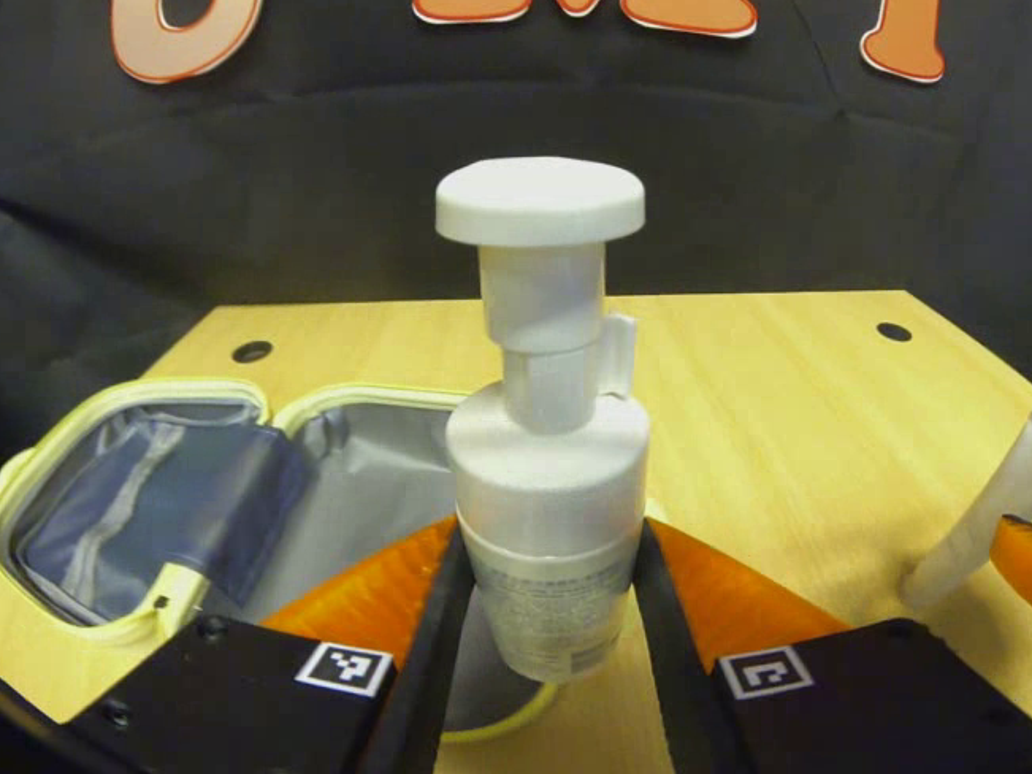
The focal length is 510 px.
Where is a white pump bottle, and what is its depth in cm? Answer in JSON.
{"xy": [547, 432], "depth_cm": 10.2}
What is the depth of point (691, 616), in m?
0.087
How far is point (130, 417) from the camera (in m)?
0.370
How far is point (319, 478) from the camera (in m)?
0.379
